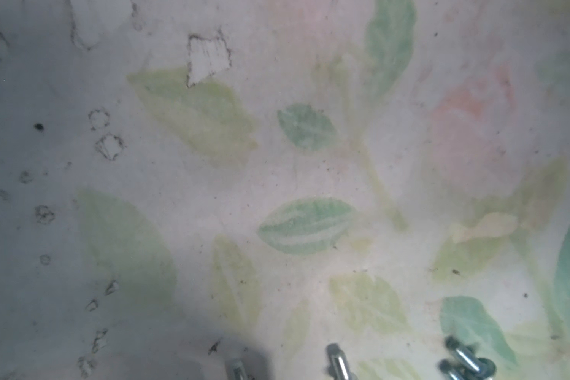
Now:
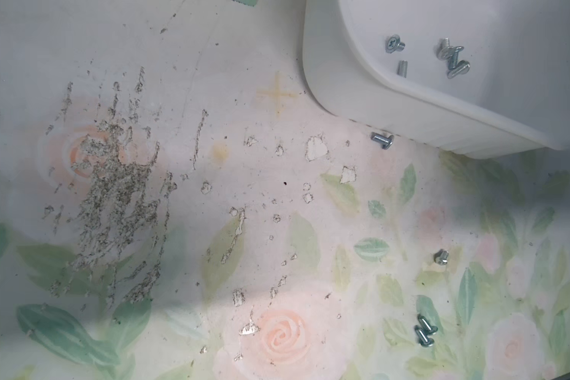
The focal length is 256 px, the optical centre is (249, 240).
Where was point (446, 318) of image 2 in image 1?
[523, 331]
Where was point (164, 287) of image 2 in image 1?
out of view
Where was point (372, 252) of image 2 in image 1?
[309, 232]
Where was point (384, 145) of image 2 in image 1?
out of view
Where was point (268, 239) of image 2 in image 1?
[40, 264]
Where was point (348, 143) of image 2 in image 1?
out of view
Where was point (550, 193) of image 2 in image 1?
out of view
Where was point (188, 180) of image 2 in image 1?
out of view
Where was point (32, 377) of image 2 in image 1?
out of view
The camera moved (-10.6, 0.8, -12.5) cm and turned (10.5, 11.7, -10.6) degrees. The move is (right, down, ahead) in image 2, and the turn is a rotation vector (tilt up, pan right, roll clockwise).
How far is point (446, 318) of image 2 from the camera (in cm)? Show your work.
In image 1: (523, 331)
Lens distortion: small, but non-square pixels can throw off triangulation
Depth ≈ 25.0 cm
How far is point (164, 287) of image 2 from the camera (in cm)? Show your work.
In image 1: out of view, so can't triangulate
Depth ≈ 17.7 cm
